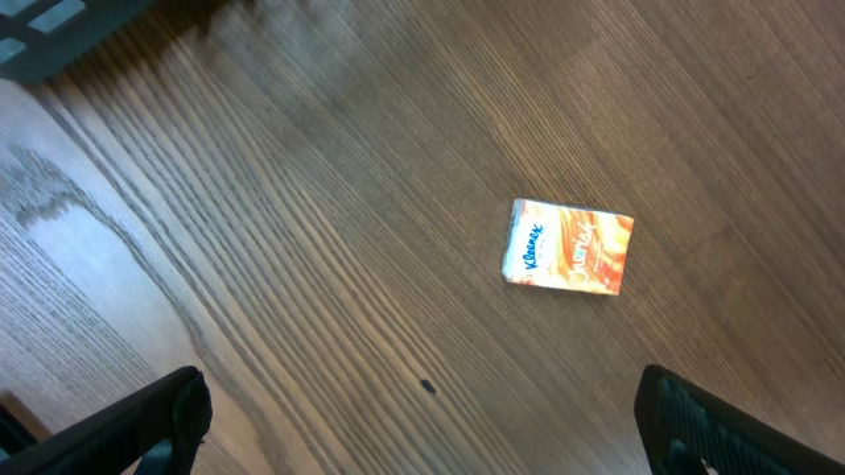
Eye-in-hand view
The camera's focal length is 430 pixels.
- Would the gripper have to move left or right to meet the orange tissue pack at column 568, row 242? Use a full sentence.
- Compared with the jaws, the orange tissue pack at column 568, row 242 is off to the right.
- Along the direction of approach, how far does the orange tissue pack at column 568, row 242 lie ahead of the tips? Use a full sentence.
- The remaining forward travel before the fingers are even with the orange tissue pack at column 568, row 242 is 165 mm.
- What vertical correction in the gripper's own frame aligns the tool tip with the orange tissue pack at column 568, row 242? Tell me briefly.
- You'd move 46 mm down.
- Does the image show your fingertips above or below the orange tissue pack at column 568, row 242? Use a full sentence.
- The fingertips appear below the orange tissue pack at column 568, row 242 in the image.
